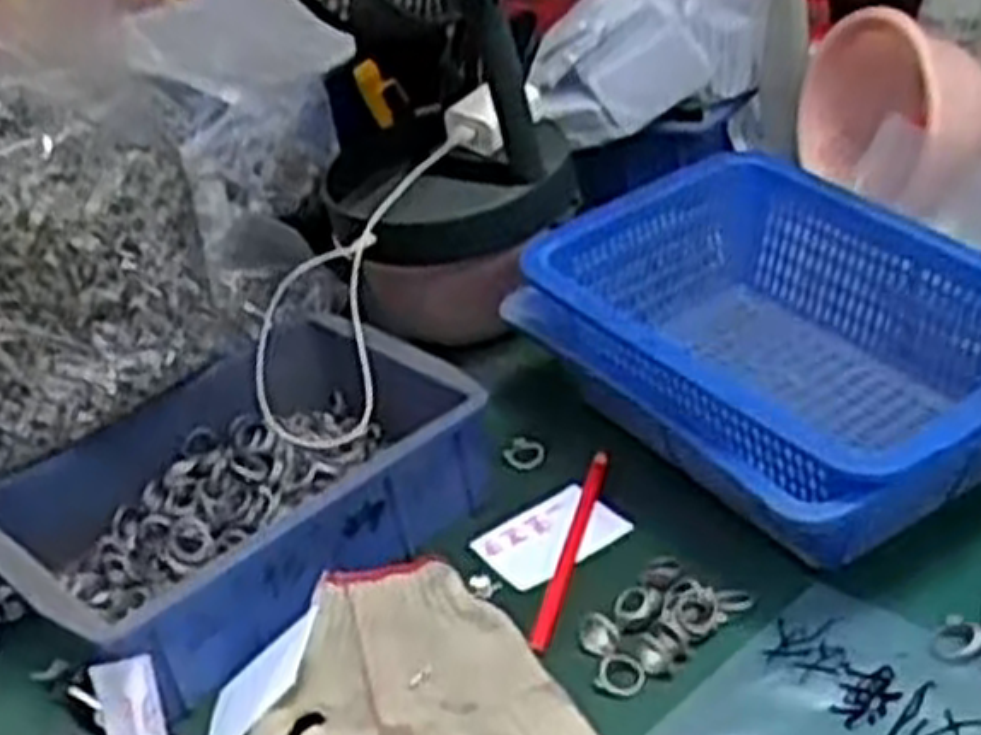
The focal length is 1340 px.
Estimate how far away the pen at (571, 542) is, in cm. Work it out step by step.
Edges: (605, 452), (535, 653)
True span across the line of sight ≈ 11.3 cm
Apparent span = √((605 - 535)² + (653 - 452)²) = 213 px
Distance from the camera = focal length × true span / apparent span = 1340 × 11.3 / 213 = 71.1 cm
